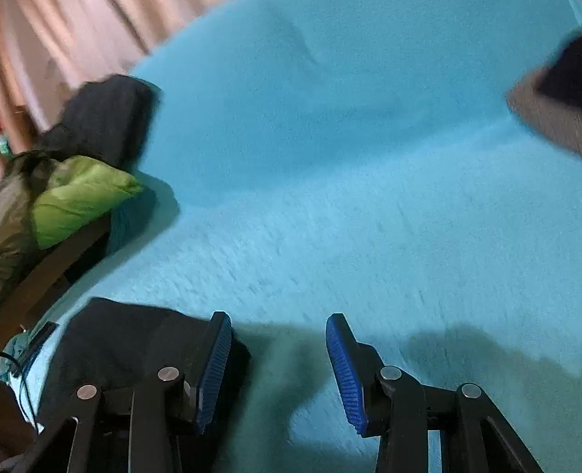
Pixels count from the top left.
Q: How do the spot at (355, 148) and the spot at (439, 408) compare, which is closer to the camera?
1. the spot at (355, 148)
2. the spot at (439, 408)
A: 2.
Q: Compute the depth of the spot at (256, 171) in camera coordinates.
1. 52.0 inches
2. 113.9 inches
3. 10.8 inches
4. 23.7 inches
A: 4.
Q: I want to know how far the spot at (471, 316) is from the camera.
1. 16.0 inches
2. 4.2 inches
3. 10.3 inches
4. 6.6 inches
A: 4.
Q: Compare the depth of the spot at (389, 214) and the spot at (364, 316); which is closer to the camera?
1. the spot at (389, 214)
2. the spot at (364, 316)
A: 2.
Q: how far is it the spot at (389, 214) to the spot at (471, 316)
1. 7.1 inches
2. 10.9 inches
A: 1.
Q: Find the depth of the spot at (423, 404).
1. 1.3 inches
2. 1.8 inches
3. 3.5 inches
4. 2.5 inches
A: 4.
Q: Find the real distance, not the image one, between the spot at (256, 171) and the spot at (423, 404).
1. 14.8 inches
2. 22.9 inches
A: 2.
